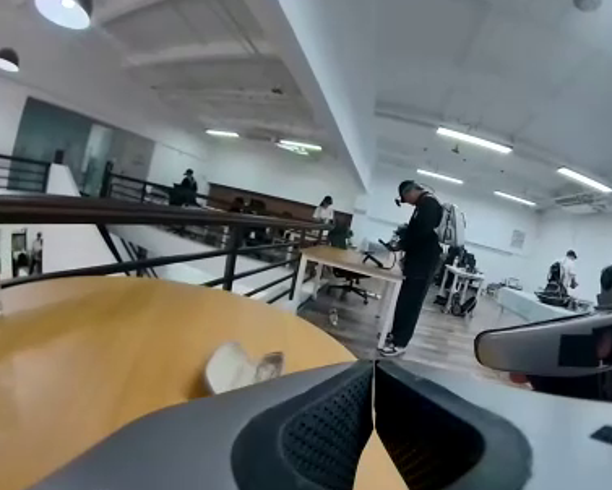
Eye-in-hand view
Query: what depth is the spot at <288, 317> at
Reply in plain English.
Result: From the lens, the spot at <288, 317> is about 81 cm away.
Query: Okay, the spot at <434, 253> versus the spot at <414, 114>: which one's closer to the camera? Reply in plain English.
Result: Depth-wise, of the spot at <434, 253> and the spot at <414, 114>, the nearer is the spot at <434, 253>.
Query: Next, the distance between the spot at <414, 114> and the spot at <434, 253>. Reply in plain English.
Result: A straight line from the spot at <414, 114> to the spot at <434, 253> would be 358 cm long.
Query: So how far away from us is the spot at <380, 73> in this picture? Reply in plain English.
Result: As far as I can tell, the spot at <380, 73> is 350 cm from the camera.
